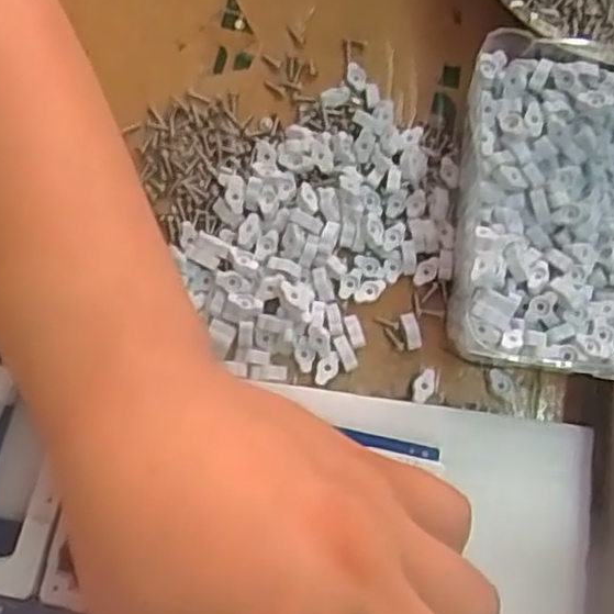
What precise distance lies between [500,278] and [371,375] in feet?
0.203

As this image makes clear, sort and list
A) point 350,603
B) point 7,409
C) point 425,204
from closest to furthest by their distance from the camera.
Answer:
point 350,603
point 7,409
point 425,204

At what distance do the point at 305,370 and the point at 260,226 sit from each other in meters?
0.058

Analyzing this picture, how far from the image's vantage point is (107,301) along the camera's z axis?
0.223 meters

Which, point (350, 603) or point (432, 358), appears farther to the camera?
point (432, 358)

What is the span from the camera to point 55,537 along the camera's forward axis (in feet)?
0.838

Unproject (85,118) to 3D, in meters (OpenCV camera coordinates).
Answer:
(-0.073, -0.062, 0.251)

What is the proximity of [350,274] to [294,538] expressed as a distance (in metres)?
0.127

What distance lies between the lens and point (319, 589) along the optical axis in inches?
7.67

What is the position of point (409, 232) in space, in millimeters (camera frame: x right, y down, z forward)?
(41, -30, 307)

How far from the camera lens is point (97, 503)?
209 millimetres

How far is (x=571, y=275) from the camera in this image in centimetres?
28.3

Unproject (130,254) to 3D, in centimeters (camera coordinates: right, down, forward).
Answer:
(-5.3, -1.6, 23.2)

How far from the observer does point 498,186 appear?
0.288 m

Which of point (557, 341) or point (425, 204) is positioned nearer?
point (557, 341)

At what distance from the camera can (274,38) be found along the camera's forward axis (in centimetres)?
33.0

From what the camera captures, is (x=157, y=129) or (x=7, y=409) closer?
(x=7, y=409)

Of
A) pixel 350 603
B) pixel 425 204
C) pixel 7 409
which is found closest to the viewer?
pixel 350 603

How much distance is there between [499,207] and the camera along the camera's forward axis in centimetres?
28.7

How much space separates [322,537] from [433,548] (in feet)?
0.118

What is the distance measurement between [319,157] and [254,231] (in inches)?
1.57

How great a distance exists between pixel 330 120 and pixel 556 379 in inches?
5.40

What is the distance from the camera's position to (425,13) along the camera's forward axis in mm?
337
